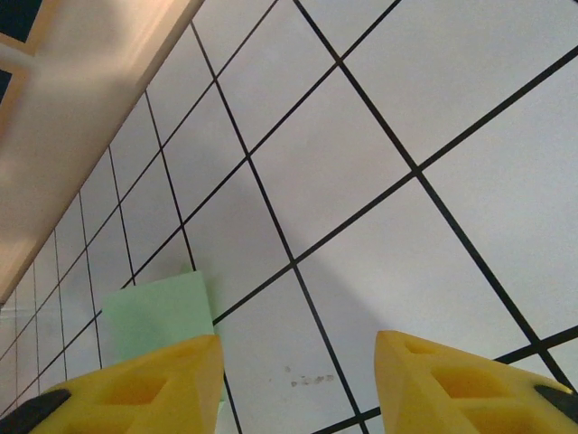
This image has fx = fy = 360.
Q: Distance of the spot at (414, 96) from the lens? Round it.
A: 20 cm
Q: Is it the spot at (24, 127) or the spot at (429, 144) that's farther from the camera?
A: the spot at (24, 127)
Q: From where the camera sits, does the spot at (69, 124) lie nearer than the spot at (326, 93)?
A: no
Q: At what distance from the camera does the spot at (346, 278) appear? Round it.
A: 22 cm
